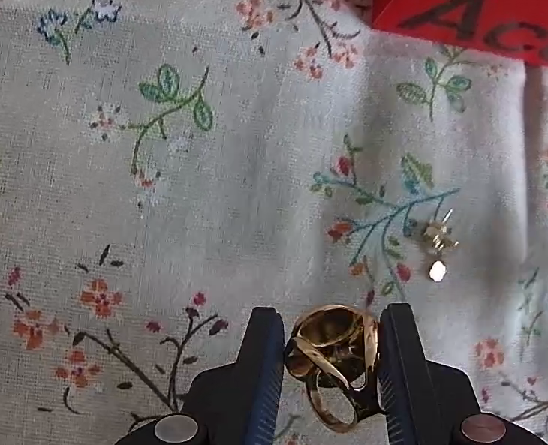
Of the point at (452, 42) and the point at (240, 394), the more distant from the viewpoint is the point at (452, 42).
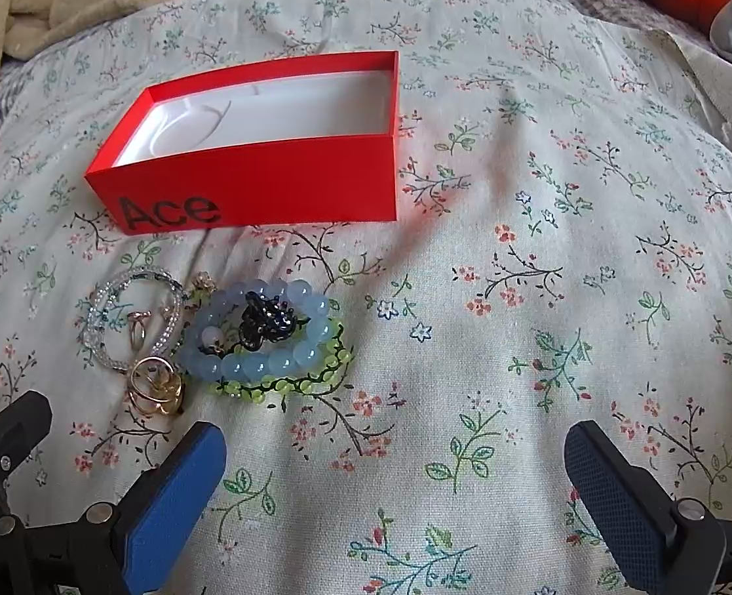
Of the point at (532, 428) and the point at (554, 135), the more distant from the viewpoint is the point at (554, 135).
